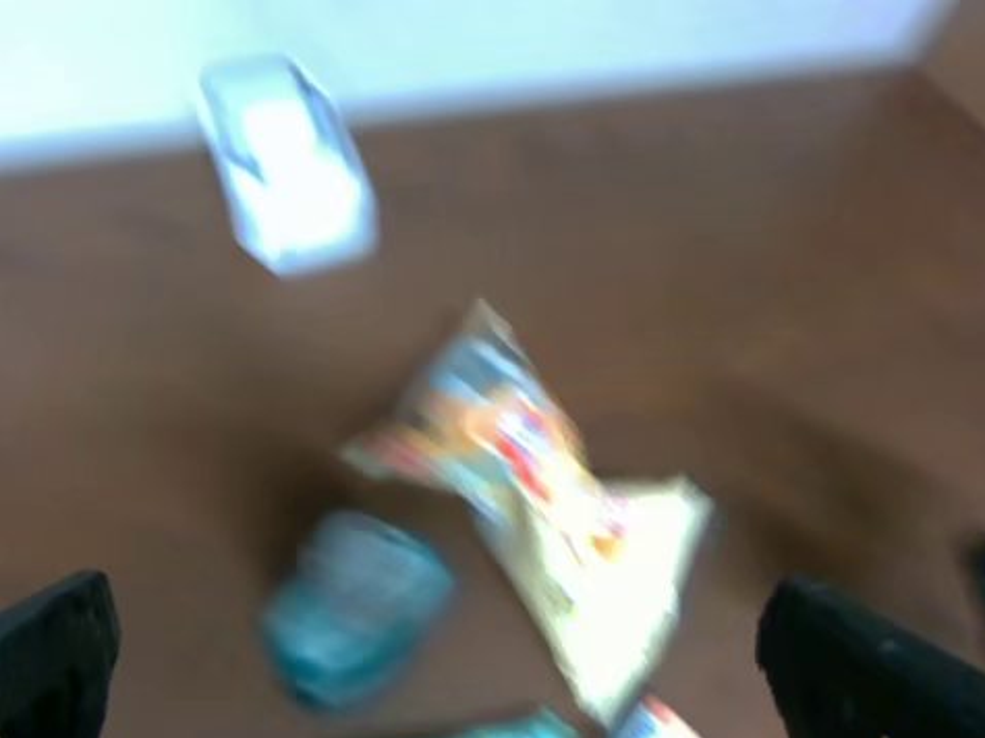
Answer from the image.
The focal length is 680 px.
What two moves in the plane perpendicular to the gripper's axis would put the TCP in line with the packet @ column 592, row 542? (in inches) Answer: 3.3 to the right, 6.5 down
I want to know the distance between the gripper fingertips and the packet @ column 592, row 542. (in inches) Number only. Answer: 11.0
